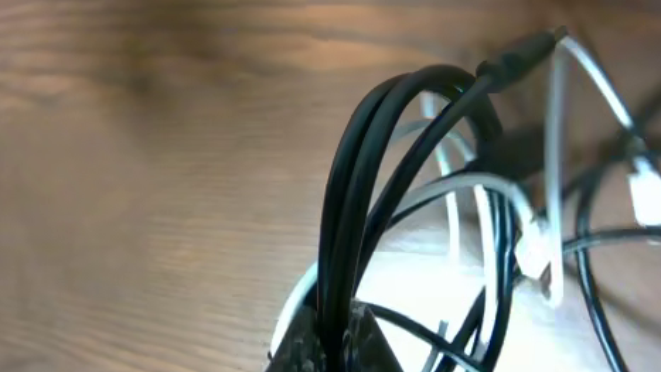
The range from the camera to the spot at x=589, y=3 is 18.2 centimetres.
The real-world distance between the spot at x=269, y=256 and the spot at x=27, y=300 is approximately 21.0 centimetres.
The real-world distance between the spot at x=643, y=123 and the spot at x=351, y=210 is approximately 14.9 centimetres.
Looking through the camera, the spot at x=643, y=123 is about 17.9 centimetres away.
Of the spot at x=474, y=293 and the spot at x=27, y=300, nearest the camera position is the spot at x=474, y=293.
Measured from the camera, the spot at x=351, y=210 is 9.1 centimetres away.
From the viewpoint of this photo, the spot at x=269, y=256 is 24.8 centimetres away.
